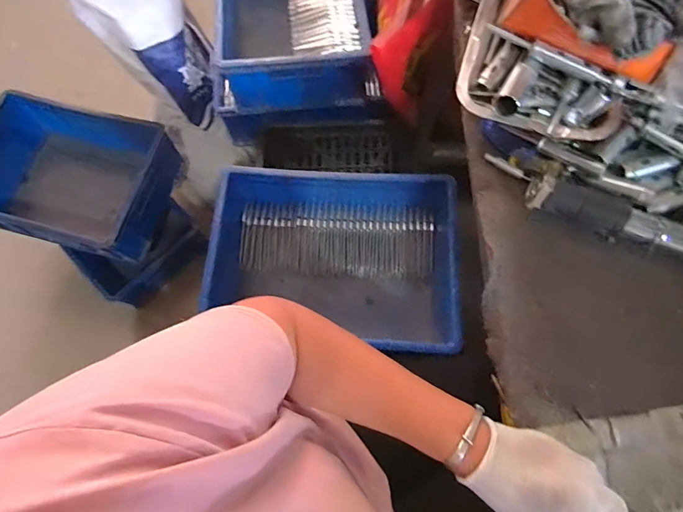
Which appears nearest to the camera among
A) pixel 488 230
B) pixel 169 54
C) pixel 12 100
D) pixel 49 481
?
pixel 49 481

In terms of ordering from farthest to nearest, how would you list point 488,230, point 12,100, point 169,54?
point 12,100 > point 169,54 > point 488,230

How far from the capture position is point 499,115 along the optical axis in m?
0.460

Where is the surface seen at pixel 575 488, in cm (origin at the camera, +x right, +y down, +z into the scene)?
(19.2, 19.1, 32.6)

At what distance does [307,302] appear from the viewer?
2.546 ft

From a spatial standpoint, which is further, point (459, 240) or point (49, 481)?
point (459, 240)

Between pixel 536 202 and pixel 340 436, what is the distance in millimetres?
356

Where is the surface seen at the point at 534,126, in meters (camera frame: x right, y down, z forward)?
(0.229, -0.154, 0.472)

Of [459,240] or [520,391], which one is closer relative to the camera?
[520,391]

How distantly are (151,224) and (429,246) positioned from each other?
0.653 m

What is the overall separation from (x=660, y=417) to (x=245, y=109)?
87.3 cm

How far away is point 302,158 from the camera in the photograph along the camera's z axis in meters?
0.903

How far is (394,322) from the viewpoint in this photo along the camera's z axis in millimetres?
760

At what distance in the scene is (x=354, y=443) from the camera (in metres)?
0.473

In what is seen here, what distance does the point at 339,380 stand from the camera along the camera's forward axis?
377mm

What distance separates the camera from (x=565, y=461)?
13.56 inches

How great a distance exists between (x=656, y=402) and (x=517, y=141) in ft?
1.094

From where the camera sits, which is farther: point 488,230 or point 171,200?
point 171,200

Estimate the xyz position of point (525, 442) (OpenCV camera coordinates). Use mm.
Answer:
(164, 167, 355)

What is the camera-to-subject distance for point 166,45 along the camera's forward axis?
79.6cm

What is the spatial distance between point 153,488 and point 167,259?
0.880m

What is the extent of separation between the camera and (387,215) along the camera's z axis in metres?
0.760

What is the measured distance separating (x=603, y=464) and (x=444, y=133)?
2.235 ft
